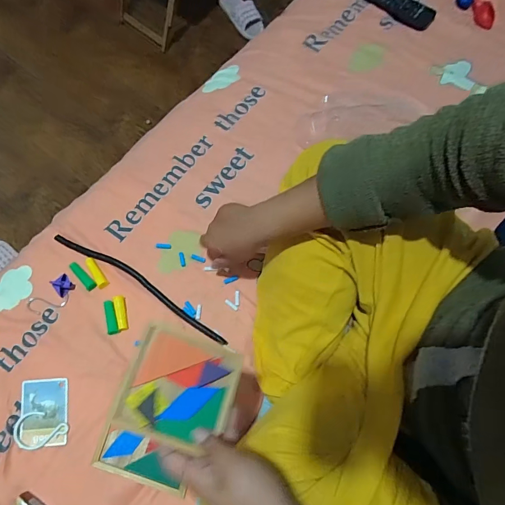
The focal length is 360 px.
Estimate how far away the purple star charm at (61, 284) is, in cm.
60.5
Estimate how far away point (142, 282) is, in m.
0.613
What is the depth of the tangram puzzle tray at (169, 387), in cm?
35.1
